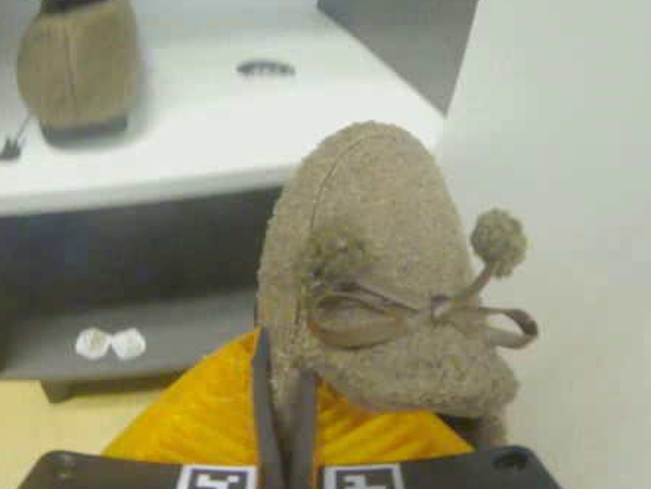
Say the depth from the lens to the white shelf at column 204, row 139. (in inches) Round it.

I'd say 10 in.

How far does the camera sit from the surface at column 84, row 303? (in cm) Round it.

Around 37 cm.

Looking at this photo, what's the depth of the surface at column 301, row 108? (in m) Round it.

I'd say 0.28 m.

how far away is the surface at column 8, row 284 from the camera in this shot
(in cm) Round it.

It's roughly 35 cm from the lens.

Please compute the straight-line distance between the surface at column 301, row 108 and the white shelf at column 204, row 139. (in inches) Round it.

Best guess: 3 in.

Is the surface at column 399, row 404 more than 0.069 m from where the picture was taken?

yes

